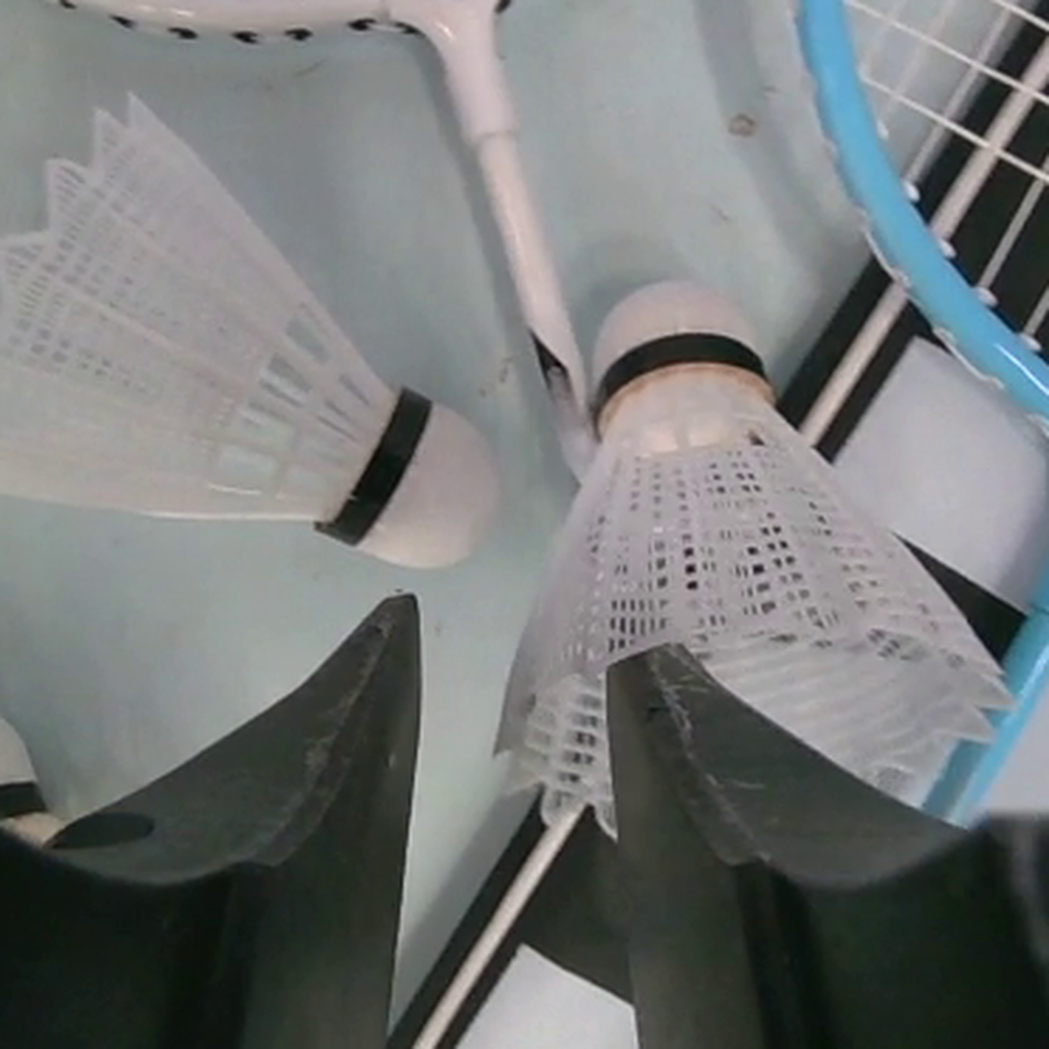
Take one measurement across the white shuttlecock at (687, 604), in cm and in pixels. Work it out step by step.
Real size: about 5.6 cm
Edges: (499, 742), (842, 491)
Size in pixels = sqrt((842 - 499)^2 + (742 - 491)^2) = 425 px
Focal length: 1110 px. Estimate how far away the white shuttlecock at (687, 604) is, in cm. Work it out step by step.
Distance = focal length * real size / size in pixels = 1110 * 5.6 / 425 = 14.6 cm
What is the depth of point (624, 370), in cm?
16.6
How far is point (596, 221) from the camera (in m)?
0.181
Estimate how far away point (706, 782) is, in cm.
8.7
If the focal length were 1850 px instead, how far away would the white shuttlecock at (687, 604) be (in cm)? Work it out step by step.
Distance = focal length * real size / size in pixels = 1850 * 5.6 / 425 = 24.4 cm
